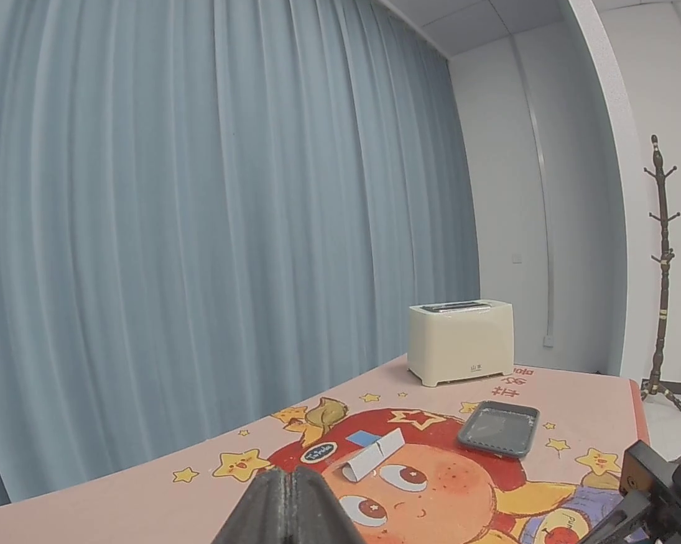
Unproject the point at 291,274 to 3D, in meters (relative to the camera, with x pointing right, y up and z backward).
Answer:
(-0.190, -0.009, -1.246)

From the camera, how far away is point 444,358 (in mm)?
660

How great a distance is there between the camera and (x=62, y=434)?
0.579 metres

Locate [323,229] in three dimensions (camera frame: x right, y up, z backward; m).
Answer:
(-0.070, 0.184, -1.388)

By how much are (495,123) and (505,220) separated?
831 mm

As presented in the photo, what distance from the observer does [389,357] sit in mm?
1718

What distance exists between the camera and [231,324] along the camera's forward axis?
101.4 cm

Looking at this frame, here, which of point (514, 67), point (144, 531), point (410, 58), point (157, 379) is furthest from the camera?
point (514, 67)

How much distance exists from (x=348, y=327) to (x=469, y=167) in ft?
6.785

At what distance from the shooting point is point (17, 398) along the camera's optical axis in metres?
0.513

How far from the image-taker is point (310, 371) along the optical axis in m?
1.318

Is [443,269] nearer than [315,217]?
No

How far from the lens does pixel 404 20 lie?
2.164 meters

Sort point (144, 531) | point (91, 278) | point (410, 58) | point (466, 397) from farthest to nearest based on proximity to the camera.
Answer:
1. point (410, 58)
2. point (91, 278)
3. point (466, 397)
4. point (144, 531)

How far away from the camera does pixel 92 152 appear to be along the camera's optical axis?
0.720 m

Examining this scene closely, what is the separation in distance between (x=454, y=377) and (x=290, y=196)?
36.22 inches

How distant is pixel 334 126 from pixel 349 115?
0.152m

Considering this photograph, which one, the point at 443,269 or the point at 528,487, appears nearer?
the point at 528,487

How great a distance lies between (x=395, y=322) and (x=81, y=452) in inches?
60.92

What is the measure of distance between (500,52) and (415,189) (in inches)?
69.18

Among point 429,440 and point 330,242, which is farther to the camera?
point 330,242

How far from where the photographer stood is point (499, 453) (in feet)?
1.266

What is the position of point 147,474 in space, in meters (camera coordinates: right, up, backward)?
(-0.263, -0.286, -0.343)
